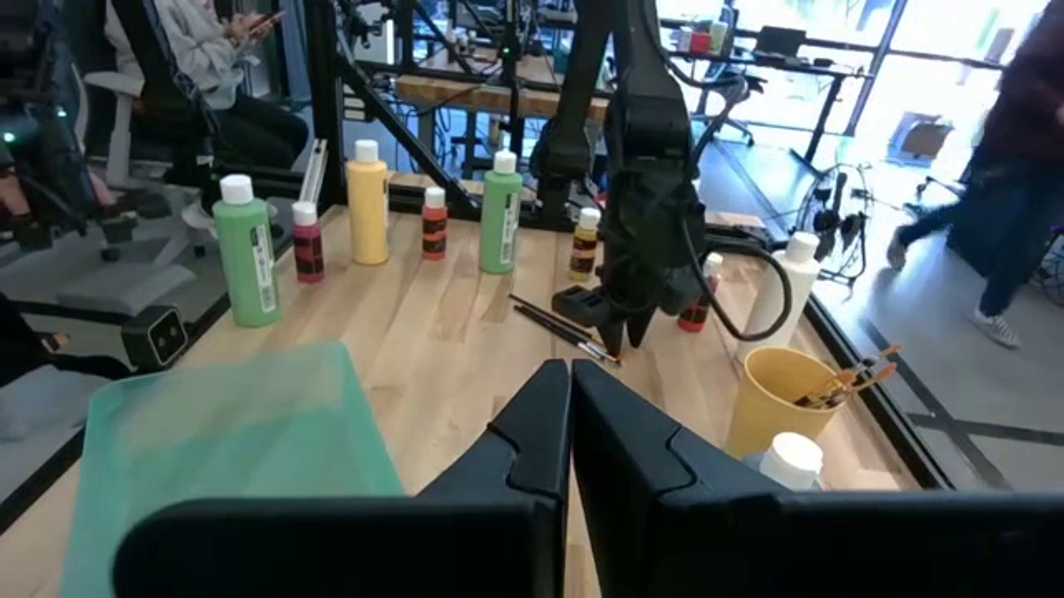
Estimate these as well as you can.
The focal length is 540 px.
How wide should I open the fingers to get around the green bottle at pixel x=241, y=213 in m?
0.048 metres
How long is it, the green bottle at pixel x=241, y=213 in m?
0.164 metres
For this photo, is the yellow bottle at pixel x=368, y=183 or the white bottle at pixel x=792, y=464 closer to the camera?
The white bottle
